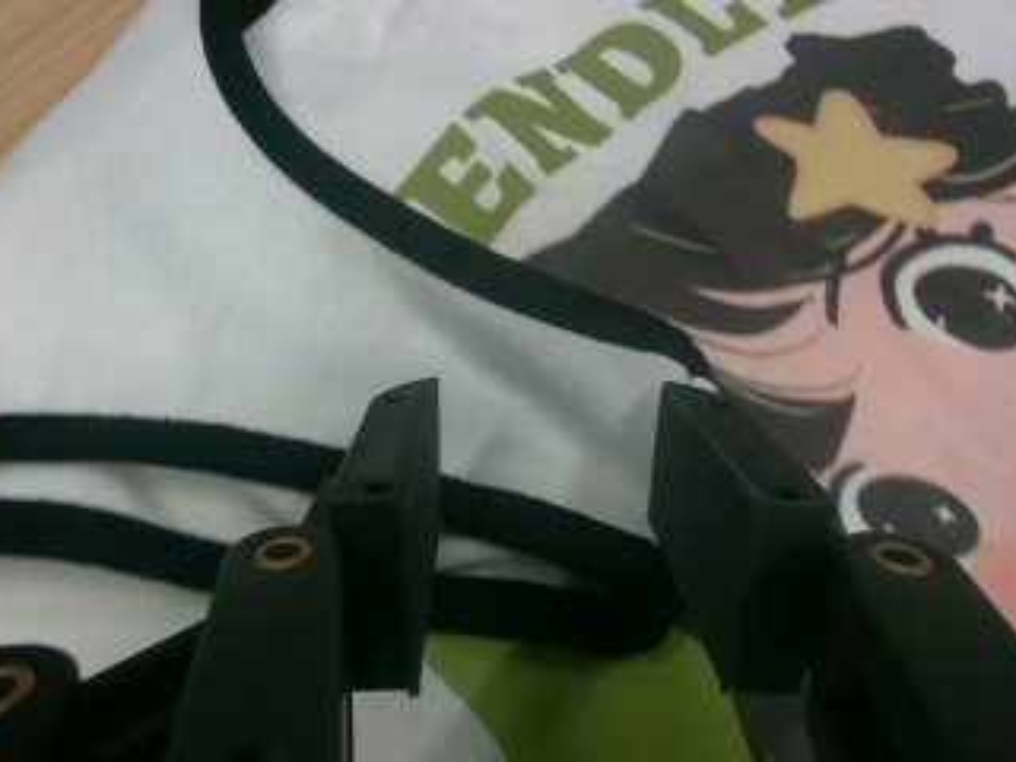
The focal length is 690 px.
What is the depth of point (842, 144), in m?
0.140
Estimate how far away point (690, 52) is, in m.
0.154
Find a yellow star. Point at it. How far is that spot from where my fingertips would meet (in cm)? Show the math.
Where the fingertips would meet: at (545, 421), depth ~ 11.2 cm
Yellow star: at (852, 150), depth ~ 13.9 cm
Ahead = object depth - fingertip depth = 13.9 - 11.2 = 2.7 cm
Right of the fingertips ~ 6.5 cm
Down from the fingertips ~ -5.4 cm
Straight-line distance = sqrt(ahead**2 + right**2 + down**2) = sqrt(2.7**2 + 6.5**2 + (-5.4)**2) = 8.9 cm
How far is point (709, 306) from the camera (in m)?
0.128
